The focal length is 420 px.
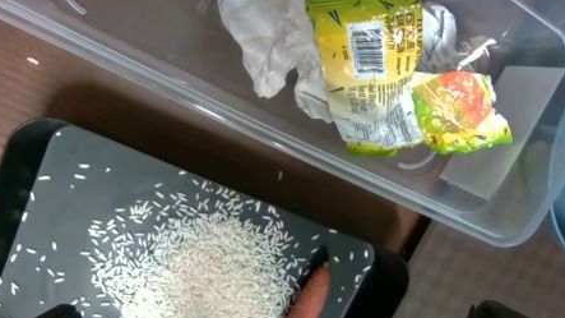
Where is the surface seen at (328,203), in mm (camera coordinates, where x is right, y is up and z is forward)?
(34, -34, 311)

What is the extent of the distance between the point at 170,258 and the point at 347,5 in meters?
0.203

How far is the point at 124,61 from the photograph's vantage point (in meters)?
0.179

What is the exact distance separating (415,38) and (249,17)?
10.2 centimetres

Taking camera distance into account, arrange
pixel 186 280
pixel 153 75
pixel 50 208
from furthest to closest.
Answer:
pixel 186 280, pixel 50 208, pixel 153 75

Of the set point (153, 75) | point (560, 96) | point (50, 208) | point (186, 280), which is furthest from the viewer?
point (186, 280)

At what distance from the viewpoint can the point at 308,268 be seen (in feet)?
1.034

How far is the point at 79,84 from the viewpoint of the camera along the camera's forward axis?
10.35 inches

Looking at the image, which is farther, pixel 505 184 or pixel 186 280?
pixel 186 280

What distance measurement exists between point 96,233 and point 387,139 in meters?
0.207

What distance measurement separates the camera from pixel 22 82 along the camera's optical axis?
256mm

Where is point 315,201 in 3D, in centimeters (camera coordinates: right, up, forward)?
(2.4, -3.2, 30.8)

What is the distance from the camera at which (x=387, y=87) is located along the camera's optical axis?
236 mm

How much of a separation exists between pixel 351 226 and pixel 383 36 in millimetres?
155

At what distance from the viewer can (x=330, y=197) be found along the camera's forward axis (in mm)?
310

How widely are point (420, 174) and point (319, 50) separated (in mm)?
144

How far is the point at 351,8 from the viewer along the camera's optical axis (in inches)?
8.20

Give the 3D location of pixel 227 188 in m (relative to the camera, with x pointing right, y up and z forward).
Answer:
(-0.039, -0.021, 0.291)

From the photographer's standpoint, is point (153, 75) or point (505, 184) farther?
point (505, 184)

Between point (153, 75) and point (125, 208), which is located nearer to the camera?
point (153, 75)

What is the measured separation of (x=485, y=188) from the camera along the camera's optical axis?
0.267m

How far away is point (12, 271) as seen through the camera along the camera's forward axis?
274 mm

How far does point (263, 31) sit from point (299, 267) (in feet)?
0.564
